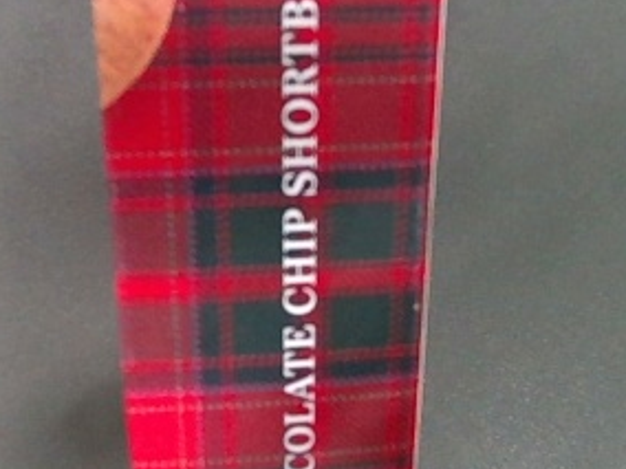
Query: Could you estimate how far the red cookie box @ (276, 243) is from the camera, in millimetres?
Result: roughly 107 mm
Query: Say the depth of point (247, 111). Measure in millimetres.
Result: roughly 100 mm
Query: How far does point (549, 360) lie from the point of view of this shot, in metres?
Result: roughly 0.223 m
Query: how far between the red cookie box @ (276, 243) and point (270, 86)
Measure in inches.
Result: roughly 0.8 in
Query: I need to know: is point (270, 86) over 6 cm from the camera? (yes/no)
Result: yes
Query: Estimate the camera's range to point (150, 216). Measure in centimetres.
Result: roughly 10.3 cm
